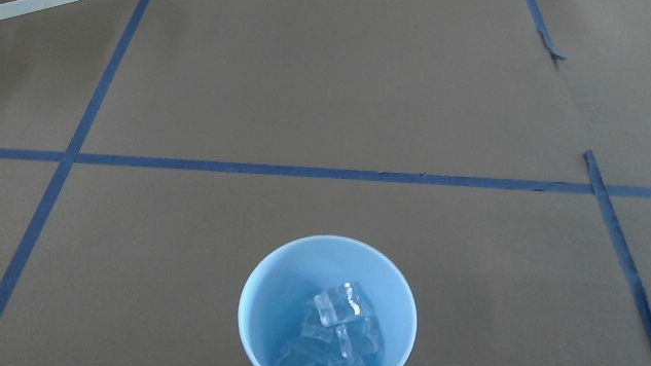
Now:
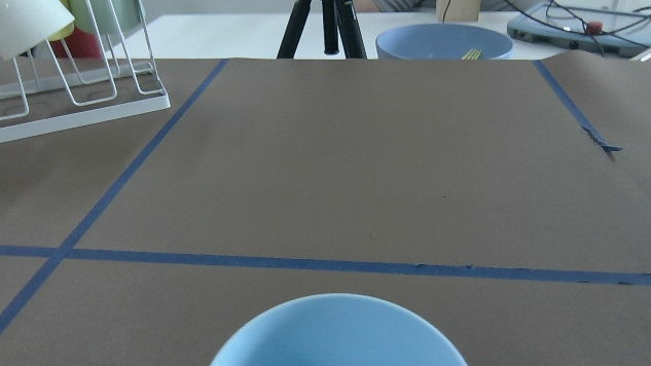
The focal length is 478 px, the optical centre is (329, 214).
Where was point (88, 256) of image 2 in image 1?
[96, 161]
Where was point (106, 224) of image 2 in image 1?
[104, 128]
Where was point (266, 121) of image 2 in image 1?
[239, 9]
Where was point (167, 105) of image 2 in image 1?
out of view
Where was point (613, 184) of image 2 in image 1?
[550, 94]
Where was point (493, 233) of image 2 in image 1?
[444, 142]
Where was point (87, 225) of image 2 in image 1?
[87, 129]
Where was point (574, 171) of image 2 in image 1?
[520, 79]
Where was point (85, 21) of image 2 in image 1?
out of view
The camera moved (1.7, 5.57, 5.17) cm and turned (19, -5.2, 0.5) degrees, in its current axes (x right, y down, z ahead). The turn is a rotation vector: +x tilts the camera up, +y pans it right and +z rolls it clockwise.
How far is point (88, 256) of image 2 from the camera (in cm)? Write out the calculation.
Same point in image 1: (96, 161)
Lens distortion: small
Without the rotation = (96, 161) rotated by (-19, 5.2, -0.5) degrees = (144, 322)
Shift in y = 322 − 256 = 66 px
Pixels from centre = 322 − 214 = 108 px
Depth = (focal length × move down − pixels from centre × move ahead) ÷ shift = (478 × 5.57 − 108 × 5.17) ÷ 66 = (2662.46 − 558.36) ÷ 66 = 2104.1 ÷ 66 = 31.9 cm
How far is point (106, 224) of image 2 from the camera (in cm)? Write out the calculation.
Same point in image 1: (104, 128)
Lens distortion: small
Without the rotation = (104, 128) rotated by (-19, 5.2, -0.5) degrees = (156, 290)
Shift in y = 290 − 224 = 66 px
Pixels from centre = 290 − 214 = 76 px
Depth = (focal length × move down − pixels from centre × move ahead) ÷ shift = (478 × 5.57 − 76 × 5.17) ÷ 66 = (2662.46 − 392.92) ÷ 66 = 2269.54 ÷ 66 = 34.4 cm
